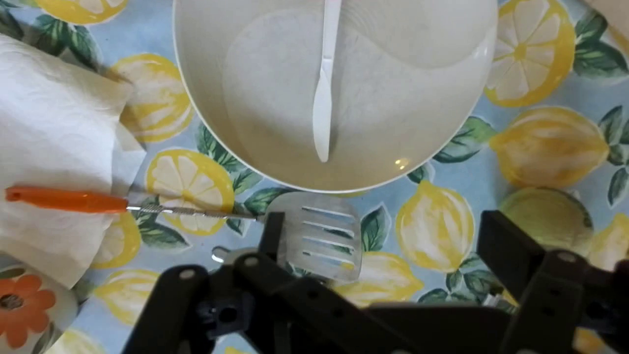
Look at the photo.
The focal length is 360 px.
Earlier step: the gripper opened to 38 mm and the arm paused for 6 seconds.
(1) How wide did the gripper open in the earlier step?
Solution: 38 mm
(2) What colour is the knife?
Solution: The knife is white.
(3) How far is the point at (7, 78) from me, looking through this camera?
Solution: 28.4 cm
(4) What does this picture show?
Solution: It shows a robot gripper over a table with kitchen items set out on a patterned tablecloth.
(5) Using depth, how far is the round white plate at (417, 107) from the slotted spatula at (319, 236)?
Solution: 13.1 cm
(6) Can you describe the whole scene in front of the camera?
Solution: A table is covered with a lemon-patterned cloth, and a large round pale dish holds a white plastic knife. Near the dish are a slotted spatula, a tool with an orange handle and a white paper or cloth sheet. Black gripper parts show along the bottom of the view.
